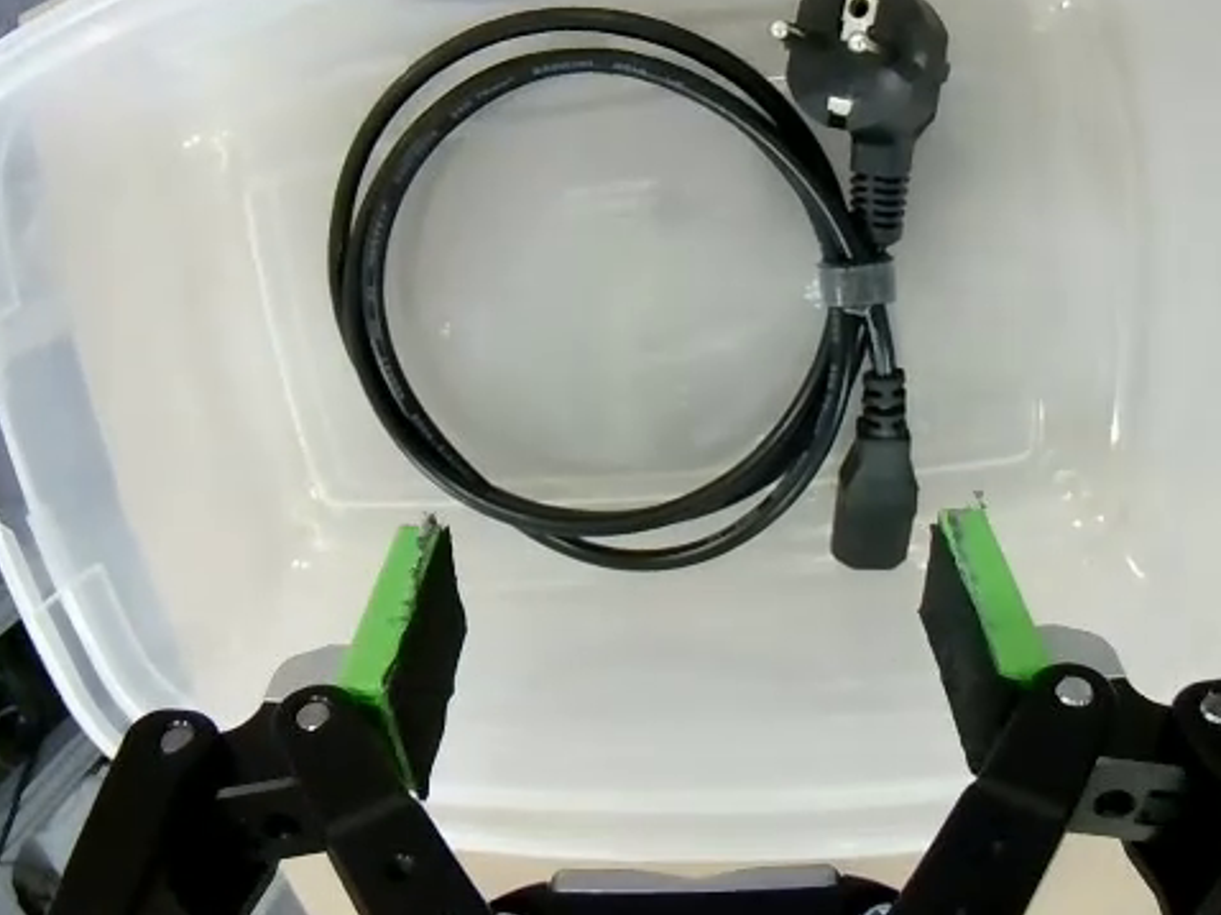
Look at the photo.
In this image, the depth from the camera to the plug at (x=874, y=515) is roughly ten inches.
